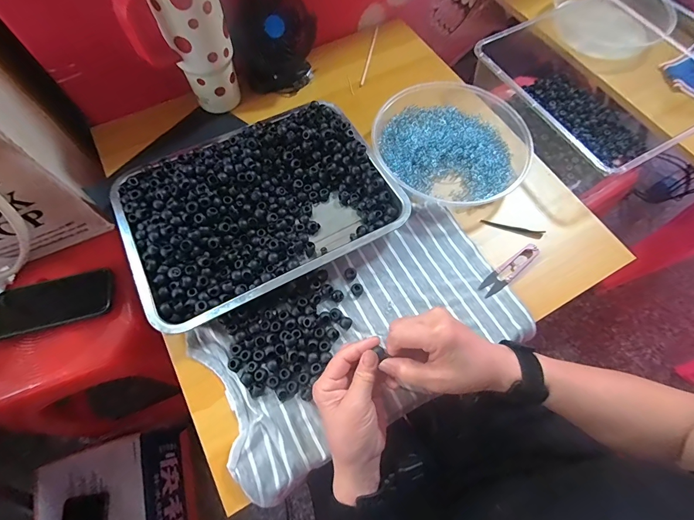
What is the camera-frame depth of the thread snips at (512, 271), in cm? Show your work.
Opposite edges: (480, 290), (535, 244)
True span across the line of sight ≈ 9.4 cm
Apparent span = sqrt((535 - 480)^2 + (290 - 244)^2) = 72 px
Focal length ≈ 350 px
Distance = focal length * true span / apparent span = 350 * 9.4 / 72 = 45.7 cm
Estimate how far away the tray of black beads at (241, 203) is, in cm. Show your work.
Opposite edges: (130, 269), (372, 153)
True span across the line of sight ≈ 36.3 cm
Apparent span = sqrt((372 - 130)^2 + (269 - 153)^2) = 268 px
Distance = focal length * true span / apparent span = 350 * 36.3 / 268 = 47.4 cm
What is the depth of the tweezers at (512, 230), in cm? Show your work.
Opposite edges: (480, 222), (544, 234)
True span across the line of sight ≈ 9.3 cm
Apparent span = sqrt((544 - 480)^2 + (234 - 222)^2) = 65 px
Distance = focal length * true span / apparent span = 350 * 9.3 / 65 = 50.1 cm
